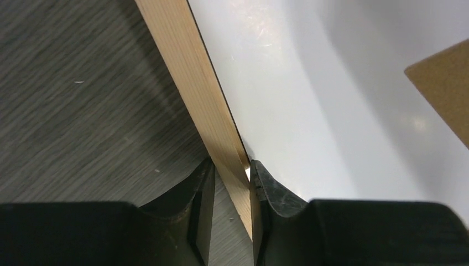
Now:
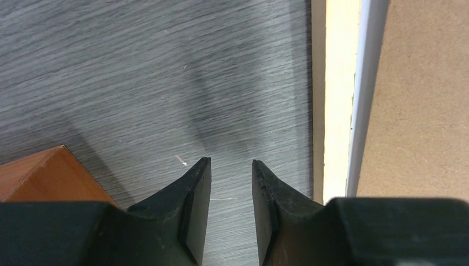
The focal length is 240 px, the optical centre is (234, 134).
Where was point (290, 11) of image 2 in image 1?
out of view
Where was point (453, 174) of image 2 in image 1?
out of view
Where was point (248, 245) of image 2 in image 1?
out of view
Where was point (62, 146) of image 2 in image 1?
out of view
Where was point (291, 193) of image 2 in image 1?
on the gripper
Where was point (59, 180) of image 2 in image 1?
out of view
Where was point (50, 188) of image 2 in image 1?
out of view
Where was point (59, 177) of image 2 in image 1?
out of view
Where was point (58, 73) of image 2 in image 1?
out of view
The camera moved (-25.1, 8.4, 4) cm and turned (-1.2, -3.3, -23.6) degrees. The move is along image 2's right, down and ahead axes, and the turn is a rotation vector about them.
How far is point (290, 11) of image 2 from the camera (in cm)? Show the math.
In image 1: out of view, so can't triangulate
Depth ≈ 11.6 cm
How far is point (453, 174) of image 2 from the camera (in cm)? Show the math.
In image 1: out of view, so can't triangulate
Depth ≈ 16.4 cm
